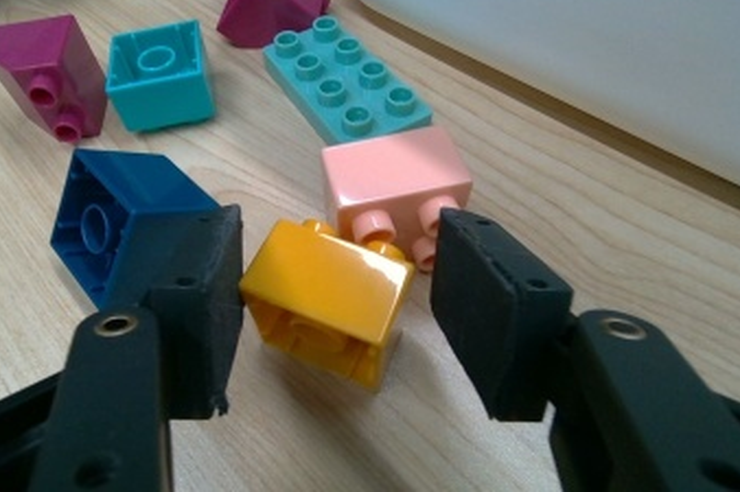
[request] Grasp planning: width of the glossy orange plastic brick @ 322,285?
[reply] To grasp the glossy orange plastic brick @ 322,285, the gripper must open about 2.6 cm.
